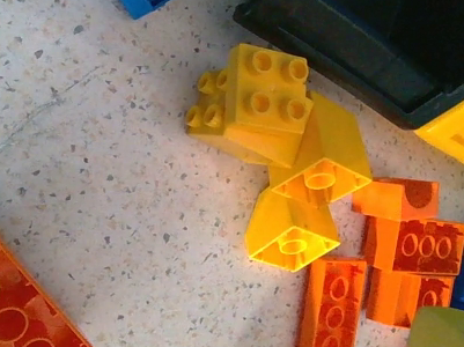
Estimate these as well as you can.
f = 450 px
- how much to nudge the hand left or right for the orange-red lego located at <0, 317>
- The lateral offset of the orange-red lego located at <0, 317> from the gripper fingertips is 64 millimetres left.
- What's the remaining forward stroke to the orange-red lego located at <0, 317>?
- Only counting the approach direction, the orange-red lego located at <0, 317> is forward of the fingertip plane by 45 millimetres.
